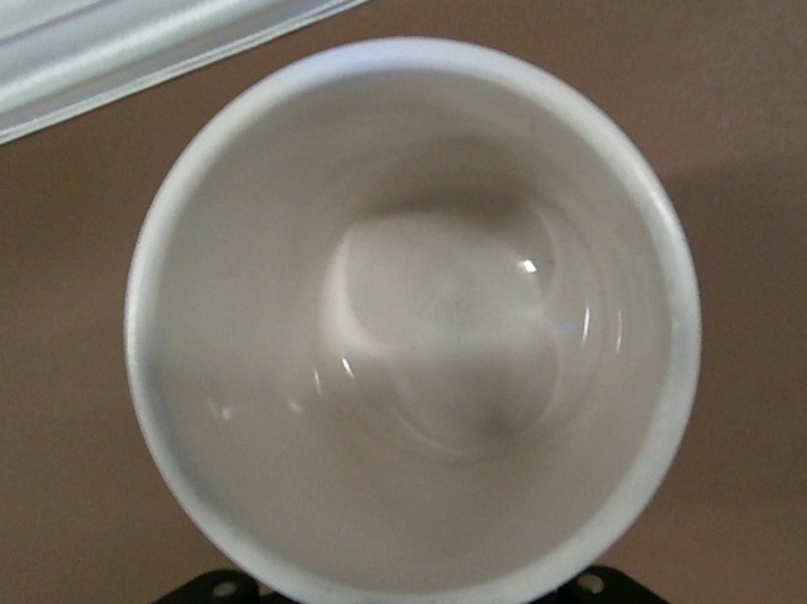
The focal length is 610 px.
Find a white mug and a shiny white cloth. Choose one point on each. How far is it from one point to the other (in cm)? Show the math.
White mug: at (416, 320), depth ≈ 19.2 cm
Shiny white cloth: at (81, 13), depth ≈ 24.8 cm
Gap across the image ≈ 18.9 cm
Depth gap = 24.8 - 19.2 = 5.6 cm
Distance = √(gap across the image² + depth gap²) = √(18.9² + 5.6²) = 19.7 cm
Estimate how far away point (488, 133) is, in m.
0.136
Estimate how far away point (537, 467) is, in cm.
16.3
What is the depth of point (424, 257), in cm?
19.0
